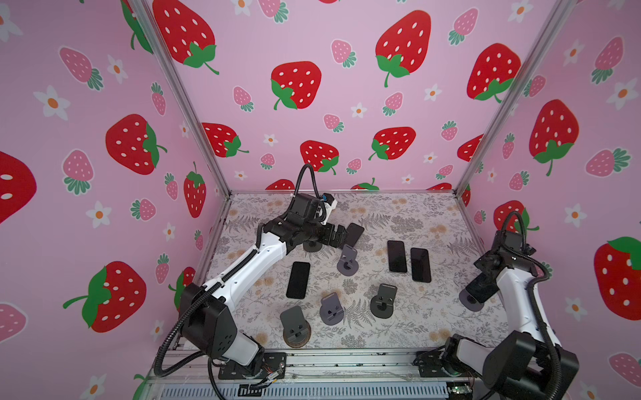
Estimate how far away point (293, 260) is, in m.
0.987
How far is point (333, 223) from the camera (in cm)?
111.4
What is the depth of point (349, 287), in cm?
91.9
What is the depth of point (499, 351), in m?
0.441
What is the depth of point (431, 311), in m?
0.861
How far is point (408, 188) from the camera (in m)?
1.272
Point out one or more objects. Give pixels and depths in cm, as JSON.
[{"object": "far right grey stand", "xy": [465, 297], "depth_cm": 89.9}, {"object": "dark front right stand", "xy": [382, 305], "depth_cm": 82.5}, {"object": "middle grey round stand", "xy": [348, 265], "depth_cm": 91.6}, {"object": "wooden base grey stand", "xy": [297, 330], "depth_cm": 76.0}, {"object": "grey front middle stand", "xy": [332, 312], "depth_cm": 80.3}]
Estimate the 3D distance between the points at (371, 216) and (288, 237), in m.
0.651
